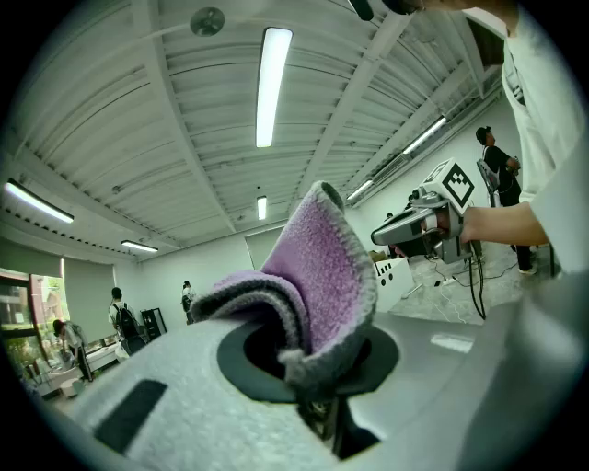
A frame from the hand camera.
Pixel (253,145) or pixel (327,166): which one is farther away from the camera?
Pixel (327,166).
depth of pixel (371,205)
Roughly 16.9 feet.
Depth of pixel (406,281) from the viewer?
Roughly 6.6 feet.
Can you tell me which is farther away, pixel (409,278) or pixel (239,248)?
Pixel (239,248).
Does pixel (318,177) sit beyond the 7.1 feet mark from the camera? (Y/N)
Y.
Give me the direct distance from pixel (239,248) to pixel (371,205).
Roughly 17.0 feet.
